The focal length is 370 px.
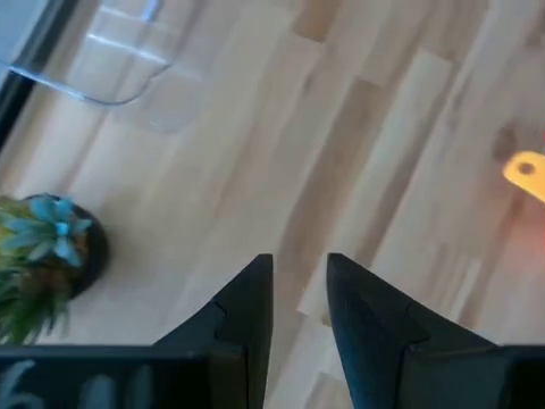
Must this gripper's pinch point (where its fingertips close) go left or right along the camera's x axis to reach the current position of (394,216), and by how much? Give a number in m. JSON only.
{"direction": "right", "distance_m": 0.105}

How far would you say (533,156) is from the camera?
0.287 metres

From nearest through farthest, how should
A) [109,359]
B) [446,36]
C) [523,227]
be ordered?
[109,359] → [523,227] → [446,36]

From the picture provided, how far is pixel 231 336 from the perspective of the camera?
6.0cm

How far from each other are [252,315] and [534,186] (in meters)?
0.298

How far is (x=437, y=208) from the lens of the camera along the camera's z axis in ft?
1.118

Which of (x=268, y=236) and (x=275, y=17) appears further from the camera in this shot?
(x=275, y=17)

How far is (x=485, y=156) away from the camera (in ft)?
1.119

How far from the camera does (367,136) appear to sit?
0.357 m

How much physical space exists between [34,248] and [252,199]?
188 millimetres

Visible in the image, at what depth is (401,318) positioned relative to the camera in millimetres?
67

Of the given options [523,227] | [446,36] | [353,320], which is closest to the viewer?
[353,320]

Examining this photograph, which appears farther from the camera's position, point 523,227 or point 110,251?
point 110,251

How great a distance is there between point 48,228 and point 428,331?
11.96 inches

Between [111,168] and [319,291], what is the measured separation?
24.7 centimetres

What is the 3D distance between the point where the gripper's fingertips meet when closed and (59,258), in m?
0.252

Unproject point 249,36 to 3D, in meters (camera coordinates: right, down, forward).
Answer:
(-0.024, -0.175, 0.384)

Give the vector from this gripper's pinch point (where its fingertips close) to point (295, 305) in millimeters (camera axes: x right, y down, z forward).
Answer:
(12, 75, 237)

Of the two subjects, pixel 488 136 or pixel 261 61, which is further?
pixel 261 61

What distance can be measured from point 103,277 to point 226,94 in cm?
22.5

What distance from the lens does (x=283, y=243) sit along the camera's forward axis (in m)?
0.354

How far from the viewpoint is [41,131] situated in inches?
15.74

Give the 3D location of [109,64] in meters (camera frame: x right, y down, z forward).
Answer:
(-0.178, -0.153, 0.399)

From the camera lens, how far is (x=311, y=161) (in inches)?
14.20

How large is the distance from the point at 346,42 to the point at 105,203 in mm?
298

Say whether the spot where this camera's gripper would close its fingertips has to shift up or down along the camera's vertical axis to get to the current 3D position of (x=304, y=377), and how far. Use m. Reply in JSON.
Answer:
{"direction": "down", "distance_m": 0.140}

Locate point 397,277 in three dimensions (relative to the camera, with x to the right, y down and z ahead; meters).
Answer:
(0.115, 0.067, 0.338)
